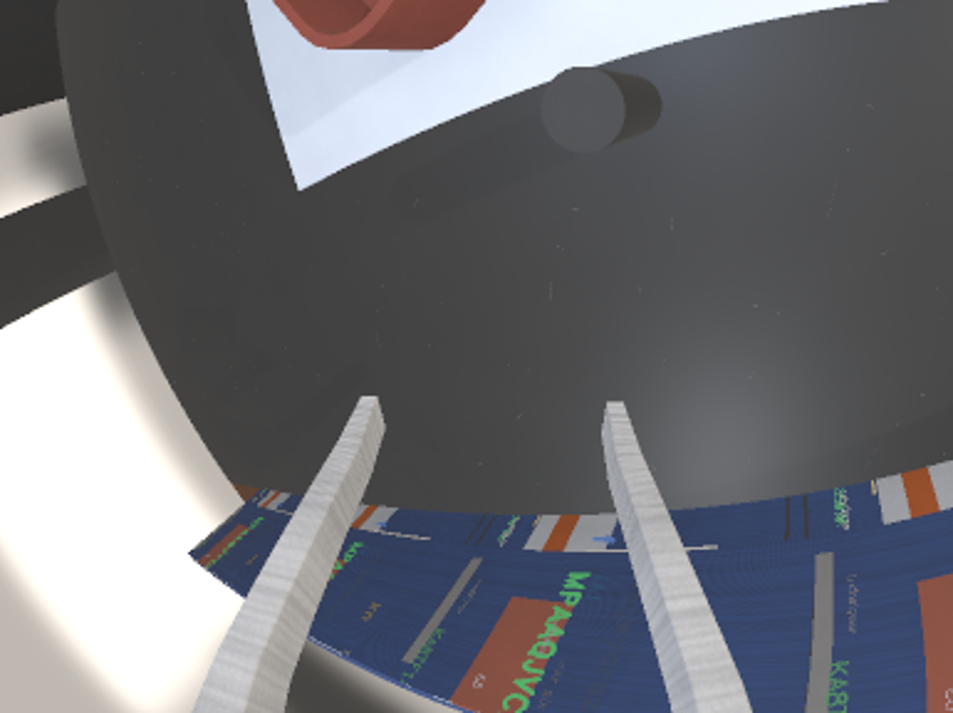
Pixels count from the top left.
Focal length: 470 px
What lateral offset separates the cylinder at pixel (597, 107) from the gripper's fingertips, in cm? It's 3.3 cm right.
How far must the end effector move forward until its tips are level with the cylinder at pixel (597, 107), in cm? 6.3 cm in the pointing direction.
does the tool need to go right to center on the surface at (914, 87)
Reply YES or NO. YES
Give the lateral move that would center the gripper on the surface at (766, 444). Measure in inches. Approximately 5.9 in right.
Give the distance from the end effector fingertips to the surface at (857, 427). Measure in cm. About 22.1 cm from the surface at (857, 427).
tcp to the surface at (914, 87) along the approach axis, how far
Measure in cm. Around 8.3 cm to go.
